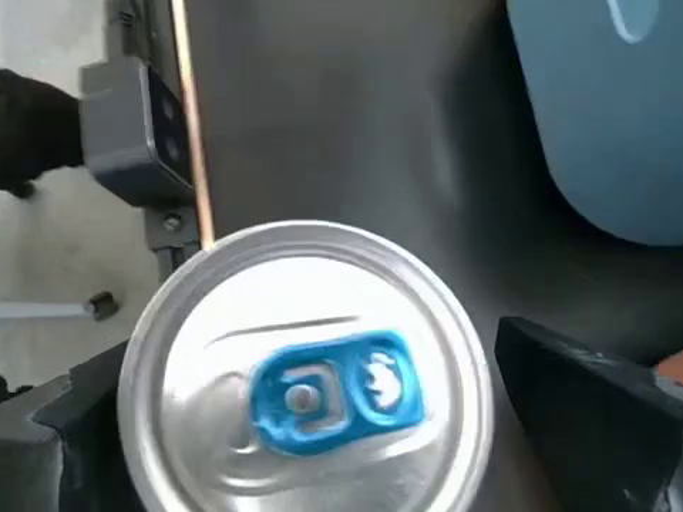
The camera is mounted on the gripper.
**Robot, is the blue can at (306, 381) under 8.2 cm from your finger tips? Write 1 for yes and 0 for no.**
1

